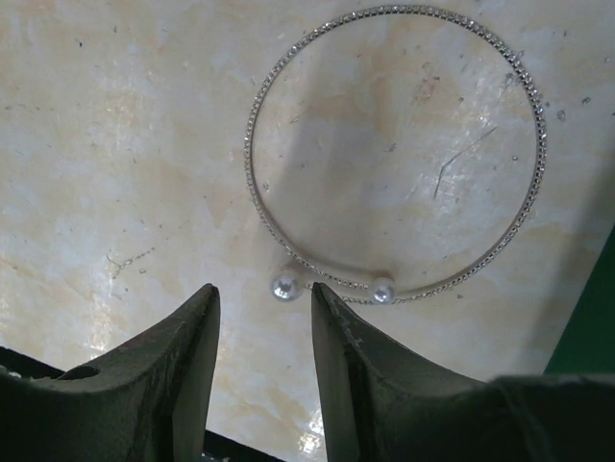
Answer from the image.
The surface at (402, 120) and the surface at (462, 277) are 68 mm apart.
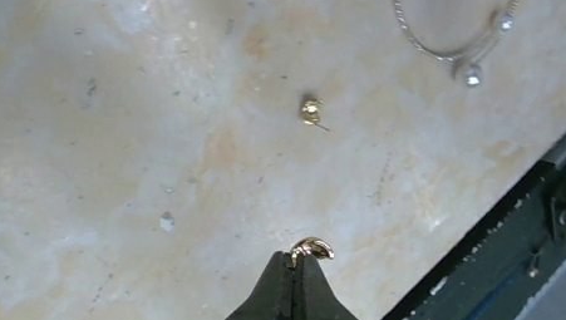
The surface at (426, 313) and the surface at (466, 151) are 118 mm apart.
